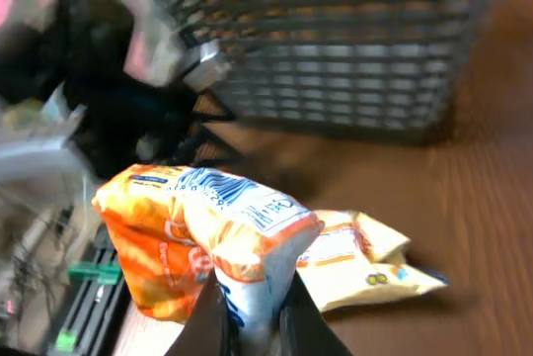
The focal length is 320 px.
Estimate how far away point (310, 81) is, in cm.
41.1
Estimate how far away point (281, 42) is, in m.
0.375
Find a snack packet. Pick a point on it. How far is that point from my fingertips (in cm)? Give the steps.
Where the fingertips would meet: at (244, 294), depth ≈ 9.5 cm
Snack packet: at (347, 281), depth ≈ 31.4 cm
Ahead = object depth - fingertip depth = 31.4 - 9.5 = 21.9 cm
Right of the fingertips ≈ 10.2 cm
Down from the fingertips ≈ 6.8 cm
Distance = √(ahead² + right² + down²) = √(21.9² + 10.2² + 6.8²) = 25.1 cm
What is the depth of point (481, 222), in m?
0.367
